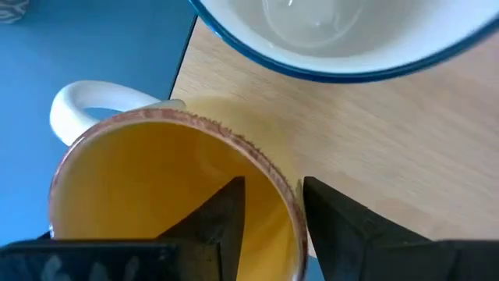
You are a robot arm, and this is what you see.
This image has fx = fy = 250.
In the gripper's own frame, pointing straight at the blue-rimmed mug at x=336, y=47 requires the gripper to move up.
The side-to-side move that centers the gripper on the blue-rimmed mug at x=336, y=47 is 4 centimeters to the right.
